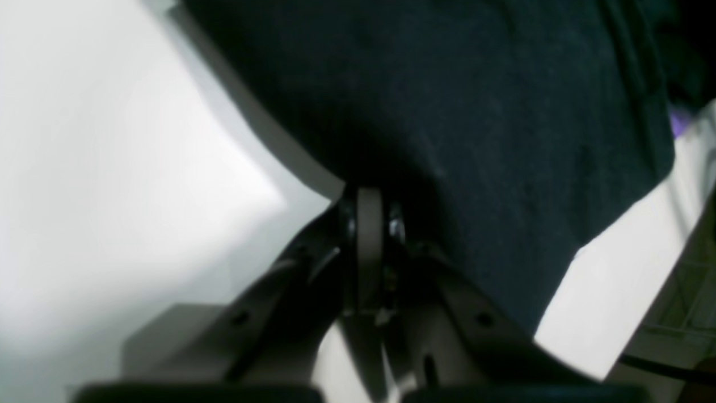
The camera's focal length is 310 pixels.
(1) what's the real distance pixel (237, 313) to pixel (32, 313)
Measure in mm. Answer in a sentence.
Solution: Measured point to point, pixel (237, 313) and pixel (32, 313) are 62 mm apart.
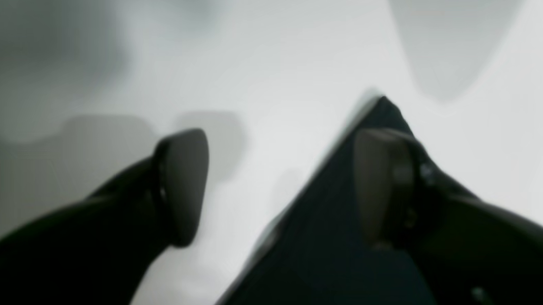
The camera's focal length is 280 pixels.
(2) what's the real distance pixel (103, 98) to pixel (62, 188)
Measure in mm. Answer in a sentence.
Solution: Measured point to point, pixel (103, 98) and pixel (62, 188) are 52 mm apart.
